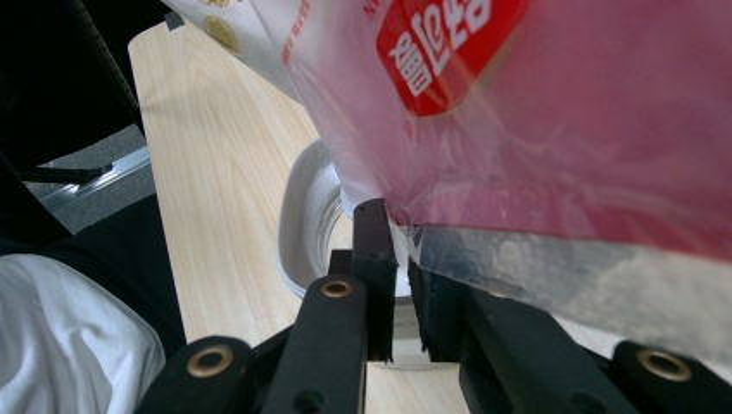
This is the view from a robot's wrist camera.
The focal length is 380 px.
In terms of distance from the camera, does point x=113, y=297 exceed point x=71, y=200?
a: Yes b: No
b
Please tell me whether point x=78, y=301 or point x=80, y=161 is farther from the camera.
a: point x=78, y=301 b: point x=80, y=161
b
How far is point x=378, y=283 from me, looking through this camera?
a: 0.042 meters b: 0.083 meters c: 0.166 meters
b
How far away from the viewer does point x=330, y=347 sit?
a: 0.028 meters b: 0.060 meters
b
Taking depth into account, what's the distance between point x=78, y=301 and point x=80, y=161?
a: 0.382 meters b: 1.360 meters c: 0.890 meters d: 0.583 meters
b
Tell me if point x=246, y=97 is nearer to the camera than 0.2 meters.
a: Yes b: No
b
